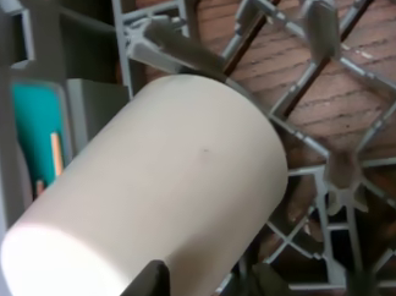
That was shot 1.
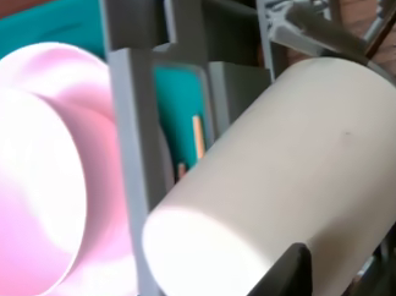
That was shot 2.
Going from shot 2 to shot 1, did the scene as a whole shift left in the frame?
yes
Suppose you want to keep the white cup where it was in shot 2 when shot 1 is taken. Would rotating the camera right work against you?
yes
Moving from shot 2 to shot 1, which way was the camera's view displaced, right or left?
right
